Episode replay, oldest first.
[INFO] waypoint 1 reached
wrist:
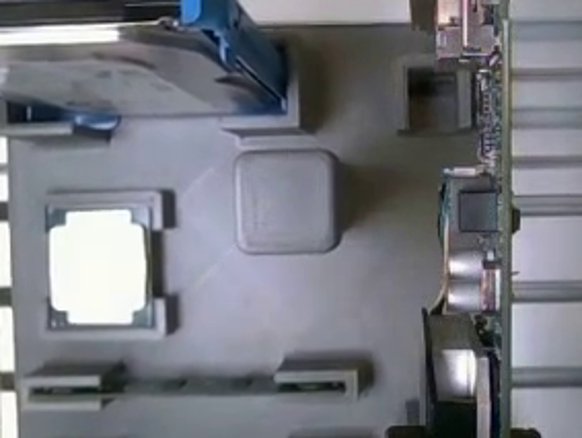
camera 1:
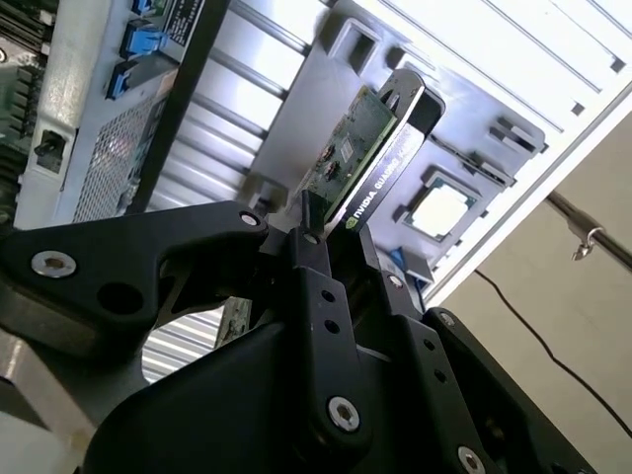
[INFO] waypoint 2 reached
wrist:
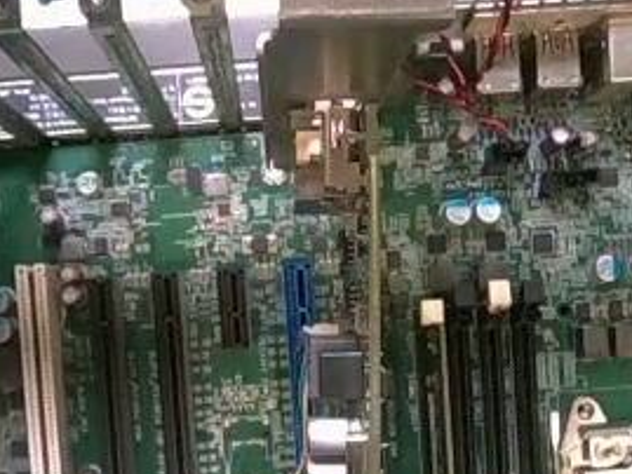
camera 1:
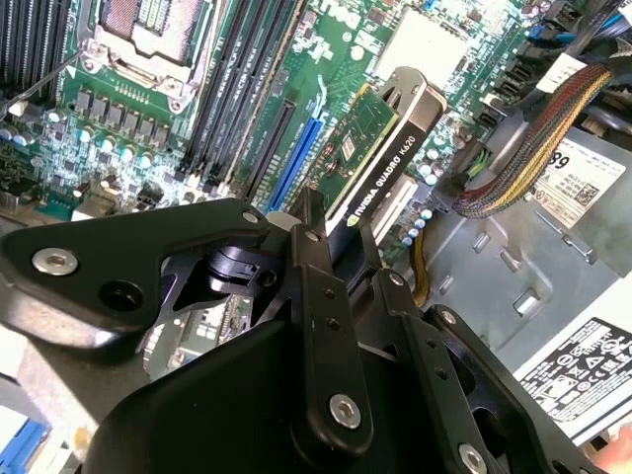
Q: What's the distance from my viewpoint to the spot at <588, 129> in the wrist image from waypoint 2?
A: About 0.299 metres from the camera.
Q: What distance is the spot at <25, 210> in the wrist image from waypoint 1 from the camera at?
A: 0.385 metres, roughly.
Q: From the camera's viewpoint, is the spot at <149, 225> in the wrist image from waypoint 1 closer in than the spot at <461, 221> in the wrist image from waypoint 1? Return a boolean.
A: False
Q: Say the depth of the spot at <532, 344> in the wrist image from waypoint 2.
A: Roughly 0.289 metres from the viewpoint.
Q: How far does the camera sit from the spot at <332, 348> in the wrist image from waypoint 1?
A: It's roughly 0.367 metres from the lens.
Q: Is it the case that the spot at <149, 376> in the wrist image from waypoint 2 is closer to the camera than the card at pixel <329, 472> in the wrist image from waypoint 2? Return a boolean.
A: False
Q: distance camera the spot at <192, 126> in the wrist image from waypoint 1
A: Looks like 0.370 metres.
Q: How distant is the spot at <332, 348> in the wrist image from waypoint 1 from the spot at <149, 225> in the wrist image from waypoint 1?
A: Straight line: 0.097 metres.
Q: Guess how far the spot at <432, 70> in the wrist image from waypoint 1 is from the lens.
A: It's about 0.329 metres away.
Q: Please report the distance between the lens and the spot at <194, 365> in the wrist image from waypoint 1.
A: Around 0.375 metres.
